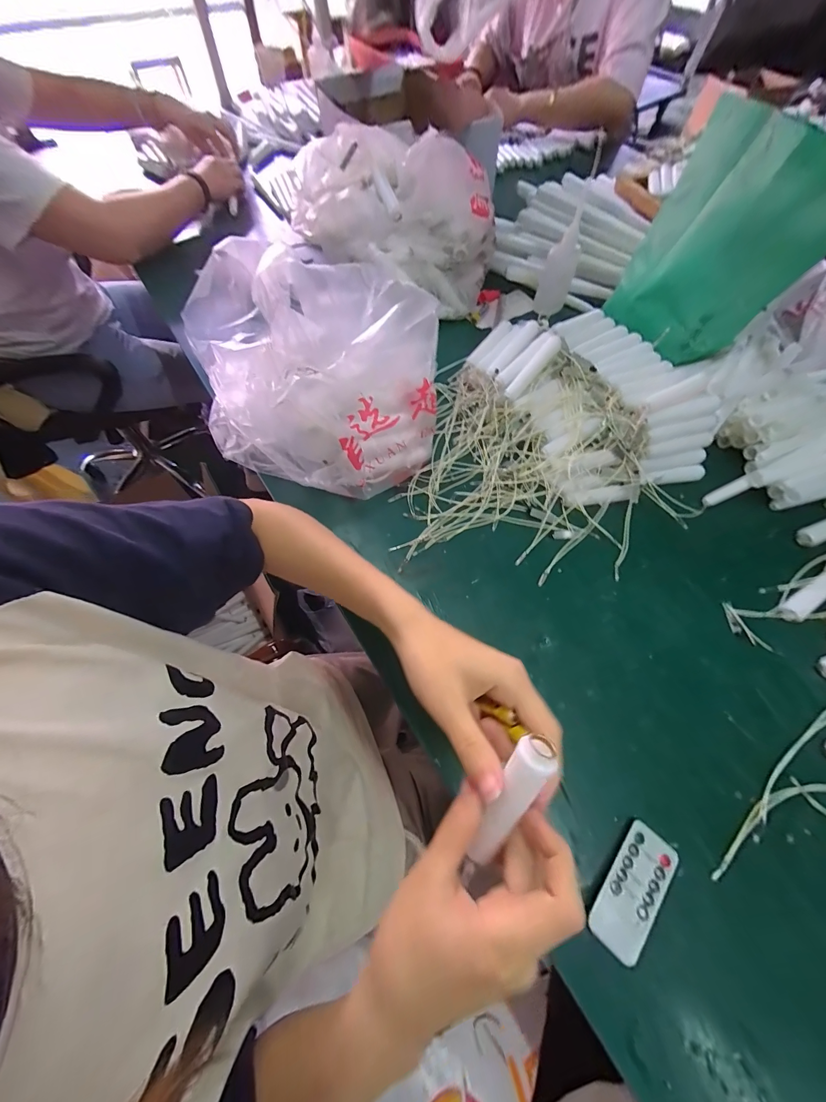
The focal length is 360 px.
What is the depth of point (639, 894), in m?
0.27
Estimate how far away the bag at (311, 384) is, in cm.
41.7
